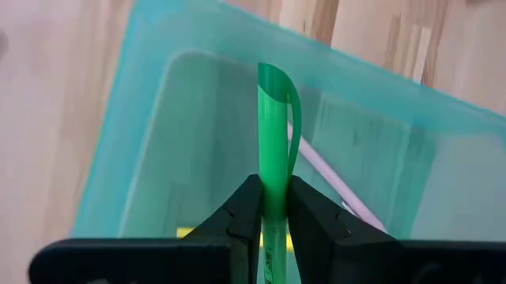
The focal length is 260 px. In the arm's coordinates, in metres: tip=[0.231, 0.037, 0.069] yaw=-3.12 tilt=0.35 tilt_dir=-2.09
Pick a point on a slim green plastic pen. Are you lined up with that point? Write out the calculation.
Slim green plastic pen: pixel (272, 143)
Going straight down, the gripper lands at: (248, 163)
Offset right in the picture: about -0.007 m (measured parallel to the ground, though from here the point appears right of the landing spot)
Offset up in the picture: about 0.020 m
Picture right, in the arm's axes = (cos(yaw), sin(yaw)) = (cos(-3.12), sin(-3.12)) = (-1.000, -0.022)
Picture up, in the arm's axes = (-sin(yaw), cos(yaw)) = (0.022, -1.000)
Move = offset right * picture right + offset up * picture up = -0.007 * (-1.000, -0.022) + 0.020 * (0.022, -1.000) = (0.007, -0.020) m
Target = tip + move = (0.231, 0.037) + (0.007, -0.020) = (0.238, 0.017) m
Length of the move = sqrt(0.007^2 + (-0.020)^2) = 0.021 m
Lined up (within 0.02 m)? 0.021 >= 0.02, so no
